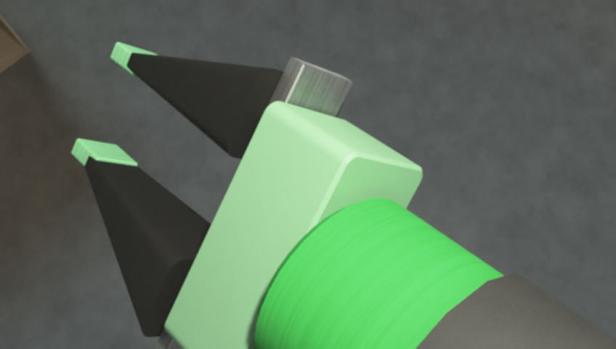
Of the point at x=129, y=164 and the point at x=471, y=268, the camera is closer to the point at x=471, y=268.
In camera coordinates, the point at x=197, y=313 has a depth of 199 millimeters.
The point at x=129, y=164 and the point at x=610, y=187 sit about 1277 millimeters from each other.
The point at x=52, y=38 appears at a camera distance of 1461 millimeters.
